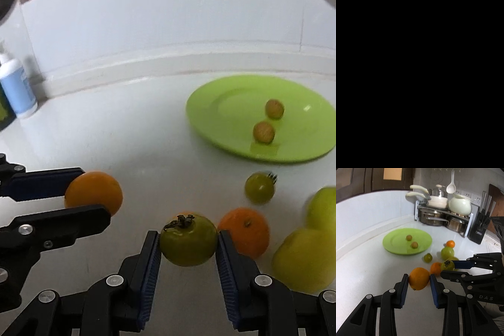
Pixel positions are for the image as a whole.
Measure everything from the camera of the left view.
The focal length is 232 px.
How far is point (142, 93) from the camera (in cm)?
40.2
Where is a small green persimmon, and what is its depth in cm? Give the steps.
Location: (260, 187)
Edge pixels: (256, 204), (263, 171)
Apparent size = sqrt((263 - 256)^2 + (204 - 171)^2) = 34 px
True size: about 3.1 cm
Depth = focal length * true size / apparent size = 232 * 3.1 / 34 = 21.2 cm
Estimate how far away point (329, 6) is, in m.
0.32
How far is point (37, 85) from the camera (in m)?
0.44
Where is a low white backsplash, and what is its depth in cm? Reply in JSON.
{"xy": [147, 29], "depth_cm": 38.7}
